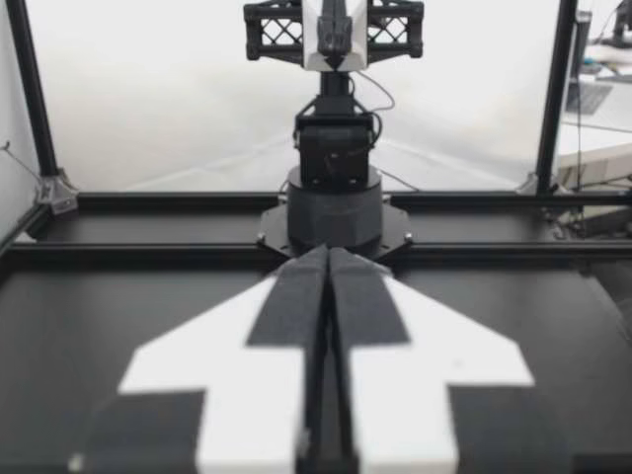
Camera-to-surface at x=73, y=305 range?
a) 0.70 meters b) 0.32 meters
Answer: a
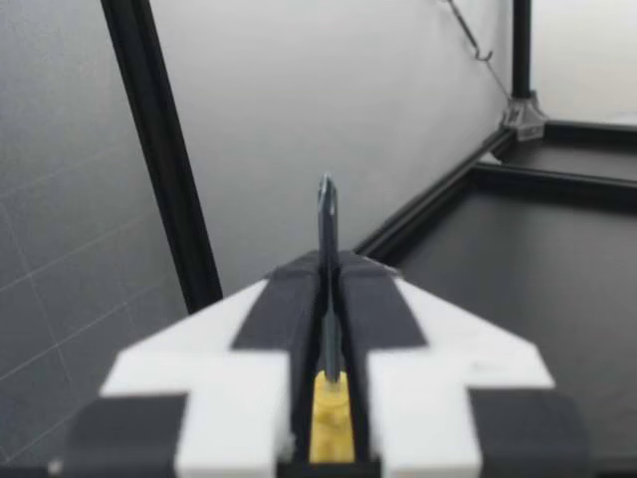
Camera-to-surface at x=203, y=362 range?
a) 0.13 meters b) 0.10 meters c) 0.05 meters d) 0.07 meters
Answer: d
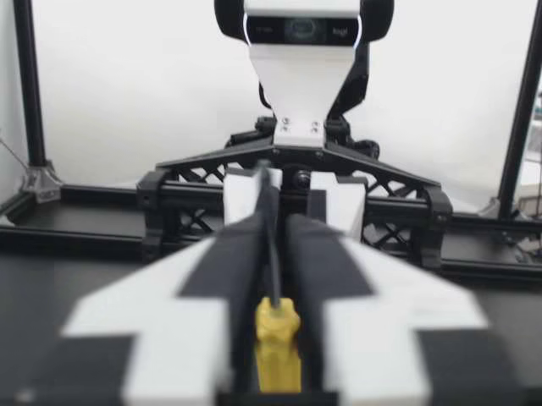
Camera-to-surface at x=107, y=62 range?
a) 0.54 meters b) 0.34 meters c) 0.83 meters d) 0.22 meters
Answer: c
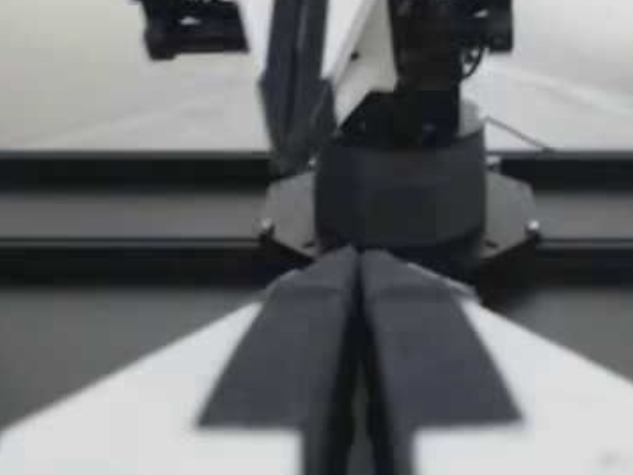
Camera-to-surface at x=62, y=163 range?
a) 0.94 meters b) 0.65 meters
Answer: a
